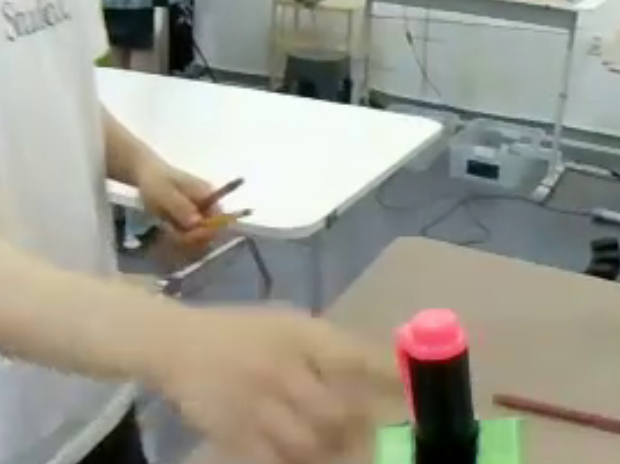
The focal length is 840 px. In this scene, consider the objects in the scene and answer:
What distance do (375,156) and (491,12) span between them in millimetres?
2286

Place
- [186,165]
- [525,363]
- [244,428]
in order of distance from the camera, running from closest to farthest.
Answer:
[244,428] < [525,363] < [186,165]

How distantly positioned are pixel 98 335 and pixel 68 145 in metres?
0.259

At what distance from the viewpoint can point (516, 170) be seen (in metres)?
3.816

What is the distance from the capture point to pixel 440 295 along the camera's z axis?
930 millimetres

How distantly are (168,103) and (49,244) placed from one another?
37.63 inches

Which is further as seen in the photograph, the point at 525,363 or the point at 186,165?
the point at 186,165

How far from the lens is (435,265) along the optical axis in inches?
39.13

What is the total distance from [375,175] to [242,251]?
5.669ft

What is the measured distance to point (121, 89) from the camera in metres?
1.649

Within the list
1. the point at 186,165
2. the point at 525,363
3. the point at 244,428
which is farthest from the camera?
the point at 186,165

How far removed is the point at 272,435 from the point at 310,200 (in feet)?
2.381

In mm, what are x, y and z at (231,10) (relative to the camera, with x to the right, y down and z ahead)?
(-496, -1325, 4949)

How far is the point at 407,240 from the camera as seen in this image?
1.054 metres

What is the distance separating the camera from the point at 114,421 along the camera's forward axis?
839mm

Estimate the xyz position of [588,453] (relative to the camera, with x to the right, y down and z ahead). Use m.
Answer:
(0.236, 0.191, 0.677)

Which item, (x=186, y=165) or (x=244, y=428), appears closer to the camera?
(x=244, y=428)

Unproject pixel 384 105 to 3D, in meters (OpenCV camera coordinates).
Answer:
(0.392, -0.684, 4.505)

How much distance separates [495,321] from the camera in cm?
88.3

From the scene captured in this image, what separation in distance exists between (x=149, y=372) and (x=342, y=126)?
1053 millimetres

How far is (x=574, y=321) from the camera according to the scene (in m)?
0.881

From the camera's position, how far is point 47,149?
2.119 ft
